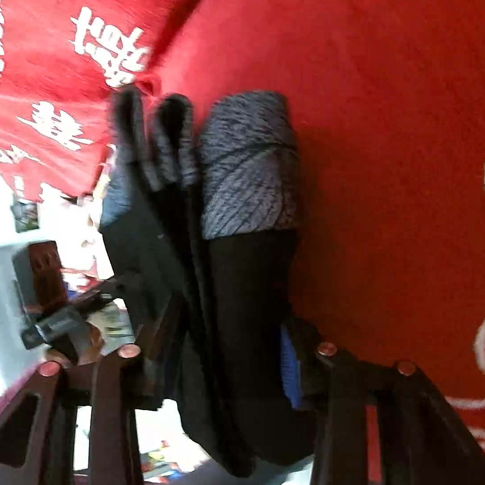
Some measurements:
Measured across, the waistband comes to 0.033 meters.
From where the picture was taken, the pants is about 0.088 meters away.
